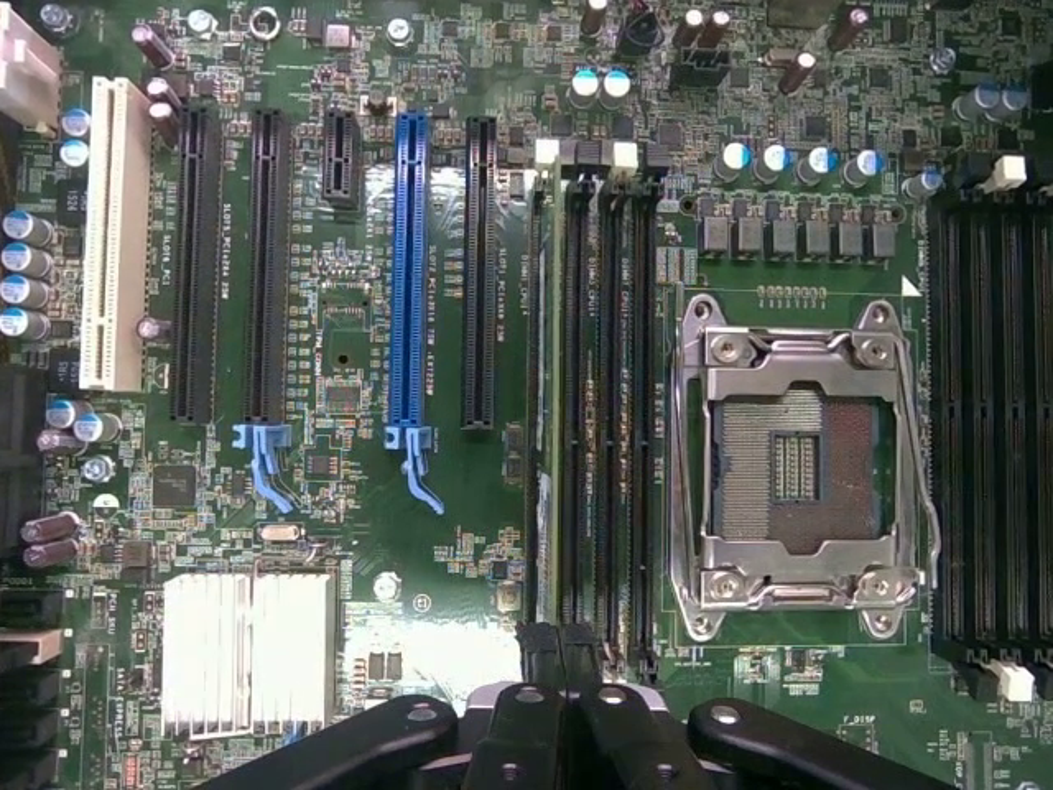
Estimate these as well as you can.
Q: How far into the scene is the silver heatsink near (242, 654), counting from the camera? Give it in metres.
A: 0.179 m or so.
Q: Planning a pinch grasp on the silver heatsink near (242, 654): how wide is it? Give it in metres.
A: Approximately 0.046 m.
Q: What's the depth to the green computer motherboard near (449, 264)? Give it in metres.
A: The green computer motherboard near (449, 264) sits about 0.194 m away.
